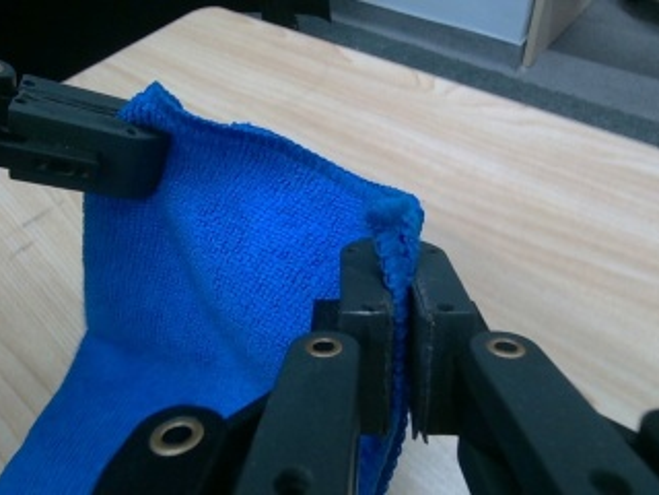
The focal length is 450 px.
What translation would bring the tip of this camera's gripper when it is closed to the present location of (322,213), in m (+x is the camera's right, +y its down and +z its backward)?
(-0.016, -0.015, 0.000)

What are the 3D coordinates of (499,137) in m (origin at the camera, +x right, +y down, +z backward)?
(0.120, -0.078, -0.308)

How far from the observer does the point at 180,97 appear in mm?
385

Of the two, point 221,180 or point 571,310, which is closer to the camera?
point 221,180

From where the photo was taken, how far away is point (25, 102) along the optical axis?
12.5 centimetres

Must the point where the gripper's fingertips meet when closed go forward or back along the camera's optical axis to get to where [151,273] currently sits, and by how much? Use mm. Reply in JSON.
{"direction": "forward", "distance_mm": 34}

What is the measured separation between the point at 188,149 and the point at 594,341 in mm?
201

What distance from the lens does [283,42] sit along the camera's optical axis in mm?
425

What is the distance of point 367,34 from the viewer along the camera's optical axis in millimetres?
1591

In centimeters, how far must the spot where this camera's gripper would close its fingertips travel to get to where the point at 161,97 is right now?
7.2

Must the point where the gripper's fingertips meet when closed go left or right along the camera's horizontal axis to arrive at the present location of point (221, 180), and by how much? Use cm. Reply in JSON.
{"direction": "left", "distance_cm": 4.3}

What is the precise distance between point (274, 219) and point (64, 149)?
0.198ft

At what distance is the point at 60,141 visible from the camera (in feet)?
0.40

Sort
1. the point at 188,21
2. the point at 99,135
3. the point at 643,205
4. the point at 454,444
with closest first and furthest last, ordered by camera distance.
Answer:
1. the point at 99,135
2. the point at 454,444
3. the point at 643,205
4. the point at 188,21

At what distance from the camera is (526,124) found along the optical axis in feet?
1.03

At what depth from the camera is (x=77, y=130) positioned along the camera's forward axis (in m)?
0.12

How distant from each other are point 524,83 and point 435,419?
1430 millimetres

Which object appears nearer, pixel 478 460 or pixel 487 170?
pixel 478 460

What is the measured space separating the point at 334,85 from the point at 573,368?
0.28 metres

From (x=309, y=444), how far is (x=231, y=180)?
0.08 meters

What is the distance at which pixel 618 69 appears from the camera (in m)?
1.28

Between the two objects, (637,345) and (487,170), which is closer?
(637,345)

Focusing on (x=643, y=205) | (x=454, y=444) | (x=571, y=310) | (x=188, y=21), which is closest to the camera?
(x=454, y=444)

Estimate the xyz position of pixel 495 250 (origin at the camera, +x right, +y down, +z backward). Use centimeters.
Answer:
(9.4, 0.2, -25.0)

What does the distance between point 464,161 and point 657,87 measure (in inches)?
50.80

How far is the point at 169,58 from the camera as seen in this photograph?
430mm

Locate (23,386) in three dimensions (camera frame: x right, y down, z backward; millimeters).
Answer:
(-156, 71, -236)
